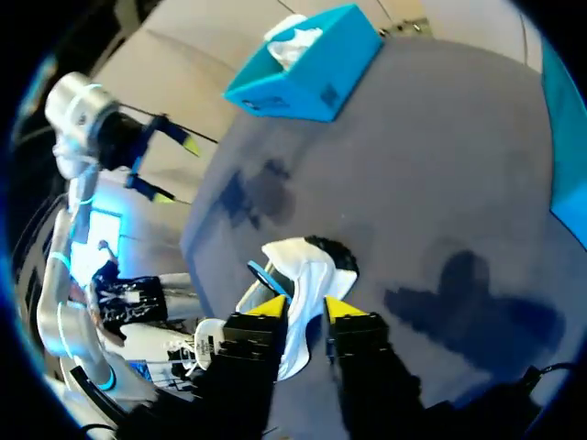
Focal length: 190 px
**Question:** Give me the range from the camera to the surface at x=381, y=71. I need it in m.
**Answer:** about 0.285 m

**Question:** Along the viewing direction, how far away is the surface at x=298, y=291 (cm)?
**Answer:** about 19.7 cm

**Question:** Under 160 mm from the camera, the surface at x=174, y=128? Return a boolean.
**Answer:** false

